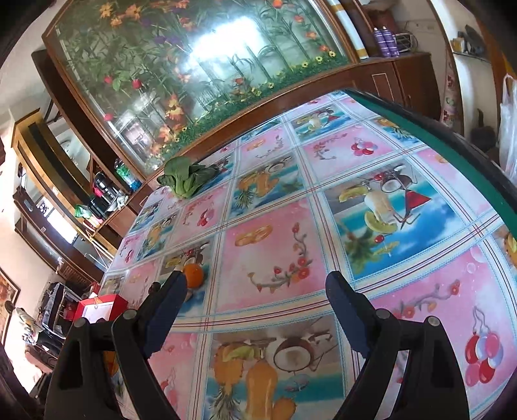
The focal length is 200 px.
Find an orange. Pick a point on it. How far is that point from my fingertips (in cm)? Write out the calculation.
Where the fingertips would meet: at (257, 273), depth ≈ 12.9 cm
Orange: at (194, 274), depth ≈ 22.5 cm
Ahead = object depth − fingertip depth = 22.5 − 12.9 = 9.6 cm
Right of the fingertips ≈ -7.5 cm
Down from the fingertips ≈ 3.1 cm
Total distance = √(ahead² + right² + down²) = √(9.6² + (-7.5)² + 3.1²) = 12.6 cm
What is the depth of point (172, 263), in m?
0.304
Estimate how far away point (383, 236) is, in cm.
15.3
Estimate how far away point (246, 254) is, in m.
0.233
